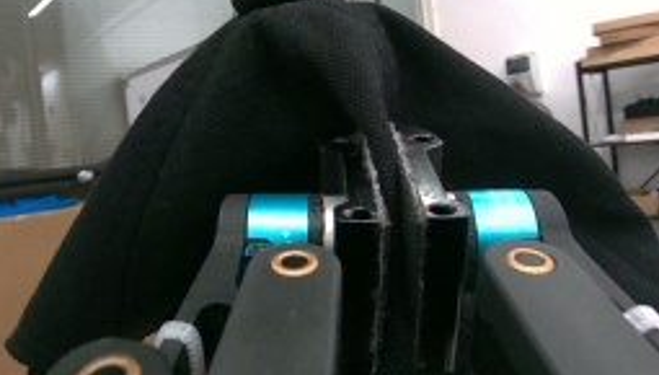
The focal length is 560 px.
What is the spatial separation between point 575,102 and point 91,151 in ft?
8.59

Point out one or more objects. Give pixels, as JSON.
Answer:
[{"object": "cap", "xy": [288, 130]}]

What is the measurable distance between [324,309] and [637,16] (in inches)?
129.49

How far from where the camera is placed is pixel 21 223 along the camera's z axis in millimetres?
1448

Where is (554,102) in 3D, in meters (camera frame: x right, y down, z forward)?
(1.341, -0.512, 3.351)

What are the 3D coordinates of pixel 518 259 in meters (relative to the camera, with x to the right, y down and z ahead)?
(0.025, 0.009, 0.075)

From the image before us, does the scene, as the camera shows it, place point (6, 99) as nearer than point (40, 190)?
No

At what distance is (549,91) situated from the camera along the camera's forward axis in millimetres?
3373

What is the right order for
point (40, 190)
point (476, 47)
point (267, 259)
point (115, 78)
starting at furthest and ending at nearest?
point (476, 47) → point (115, 78) → point (40, 190) → point (267, 259)

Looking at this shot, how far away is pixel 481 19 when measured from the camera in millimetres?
3656

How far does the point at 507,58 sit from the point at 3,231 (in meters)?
3.03

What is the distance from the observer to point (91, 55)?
234.7cm

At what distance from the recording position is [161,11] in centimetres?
253.7

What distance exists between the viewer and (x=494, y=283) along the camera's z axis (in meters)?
0.07

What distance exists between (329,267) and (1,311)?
64.10 inches

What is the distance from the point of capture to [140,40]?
2472mm

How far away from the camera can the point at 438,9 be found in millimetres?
3901

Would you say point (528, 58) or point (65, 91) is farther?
point (528, 58)
